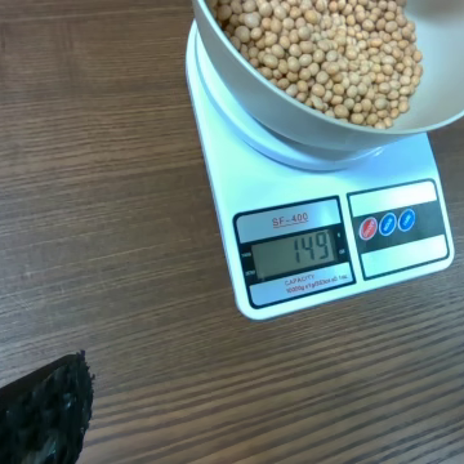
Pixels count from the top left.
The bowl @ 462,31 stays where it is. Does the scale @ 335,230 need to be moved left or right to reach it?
right

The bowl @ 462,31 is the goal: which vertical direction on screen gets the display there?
up

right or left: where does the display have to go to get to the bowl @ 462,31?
right

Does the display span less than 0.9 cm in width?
no

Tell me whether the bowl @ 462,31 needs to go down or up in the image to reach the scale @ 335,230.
down

